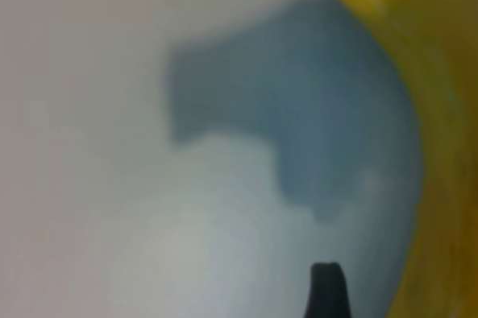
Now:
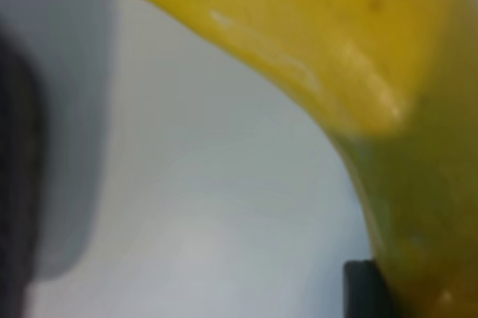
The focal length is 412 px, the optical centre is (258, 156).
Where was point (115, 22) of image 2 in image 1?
out of view
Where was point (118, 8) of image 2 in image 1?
out of view
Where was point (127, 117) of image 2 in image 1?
out of view
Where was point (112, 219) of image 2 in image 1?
out of view
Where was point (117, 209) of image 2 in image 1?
out of view
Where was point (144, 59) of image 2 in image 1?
out of view
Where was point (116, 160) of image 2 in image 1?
out of view
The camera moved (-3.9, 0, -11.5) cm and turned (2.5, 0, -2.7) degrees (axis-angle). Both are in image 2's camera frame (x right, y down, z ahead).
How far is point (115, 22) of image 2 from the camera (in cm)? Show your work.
Match in image 1: out of view, so can't triangulate
Estimated depth ~ 27.2 cm
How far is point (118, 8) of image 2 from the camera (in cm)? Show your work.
Match in image 1: out of view, so can't triangulate
Estimated depth ~ 27.1 cm
